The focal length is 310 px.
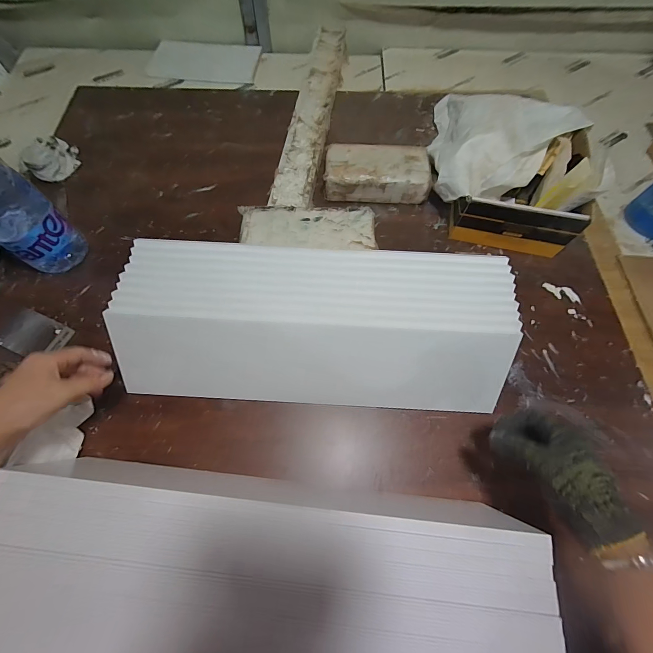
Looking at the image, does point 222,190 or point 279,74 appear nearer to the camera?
point 222,190

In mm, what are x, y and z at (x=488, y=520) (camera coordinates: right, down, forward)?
(212, 255, 414)

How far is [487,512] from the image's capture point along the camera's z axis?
0.42m

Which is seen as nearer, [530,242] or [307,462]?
[307,462]

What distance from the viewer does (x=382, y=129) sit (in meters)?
0.78

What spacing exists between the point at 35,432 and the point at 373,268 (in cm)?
52.5

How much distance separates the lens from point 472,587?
0.31 meters

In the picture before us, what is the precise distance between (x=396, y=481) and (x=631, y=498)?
0.34 metres

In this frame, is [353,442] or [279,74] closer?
[353,442]

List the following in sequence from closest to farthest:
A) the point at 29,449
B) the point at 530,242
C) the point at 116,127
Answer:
the point at 29,449, the point at 530,242, the point at 116,127

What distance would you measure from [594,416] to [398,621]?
433mm

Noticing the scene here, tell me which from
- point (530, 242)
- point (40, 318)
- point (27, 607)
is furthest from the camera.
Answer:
point (530, 242)

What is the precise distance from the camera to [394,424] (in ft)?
1.59

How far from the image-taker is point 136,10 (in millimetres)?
901

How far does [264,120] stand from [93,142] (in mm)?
416

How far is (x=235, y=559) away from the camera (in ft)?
0.98

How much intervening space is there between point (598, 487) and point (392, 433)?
9.48 inches

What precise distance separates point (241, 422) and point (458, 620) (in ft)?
1.13

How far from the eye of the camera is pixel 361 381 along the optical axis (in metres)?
0.51

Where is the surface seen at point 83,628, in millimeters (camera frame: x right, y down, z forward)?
(-230, 285, 288)

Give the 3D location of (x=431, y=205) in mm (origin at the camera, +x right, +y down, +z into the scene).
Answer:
(222, -256, 673)

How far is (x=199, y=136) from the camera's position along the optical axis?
29.09 inches

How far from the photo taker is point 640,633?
277 millimetres
